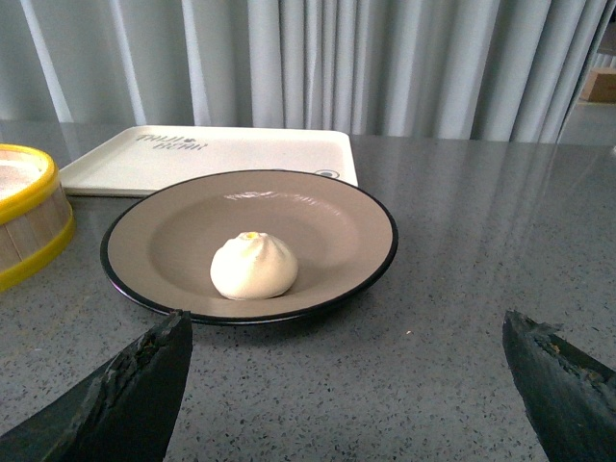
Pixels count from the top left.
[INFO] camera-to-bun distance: 9.3 inches.
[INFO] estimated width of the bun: 2.2 inches.
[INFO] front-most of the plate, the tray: The plate.
